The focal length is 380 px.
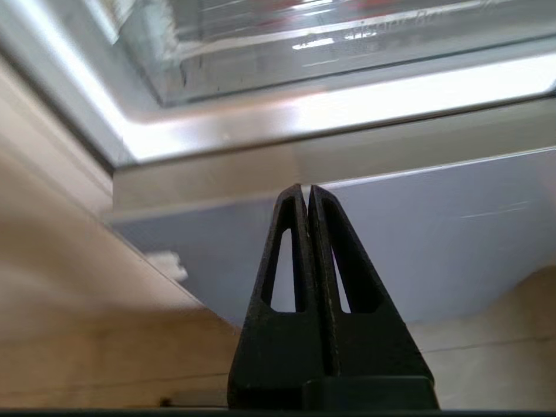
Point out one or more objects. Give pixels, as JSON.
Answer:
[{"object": "drawer", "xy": [367, 50]}]

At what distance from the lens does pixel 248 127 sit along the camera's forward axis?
38.5 centimetres

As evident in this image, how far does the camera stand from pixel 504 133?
366mm

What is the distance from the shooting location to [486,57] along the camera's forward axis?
1.149 ft

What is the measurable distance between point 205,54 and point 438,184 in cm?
27.0

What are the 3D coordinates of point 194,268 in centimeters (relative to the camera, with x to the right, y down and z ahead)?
(-11.1, 7.9, 49.7)

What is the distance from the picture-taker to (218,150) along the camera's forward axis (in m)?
0.406

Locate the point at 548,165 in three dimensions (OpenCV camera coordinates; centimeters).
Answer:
(27.4, -4.3, 37.7)

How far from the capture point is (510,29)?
348 mm

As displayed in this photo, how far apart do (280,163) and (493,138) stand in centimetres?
21.0

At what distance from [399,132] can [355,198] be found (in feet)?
0.266

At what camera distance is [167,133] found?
0.389 metres

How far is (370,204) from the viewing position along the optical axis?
403mm

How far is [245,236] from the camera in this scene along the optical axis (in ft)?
1.433

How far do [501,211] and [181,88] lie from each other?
40.2cm
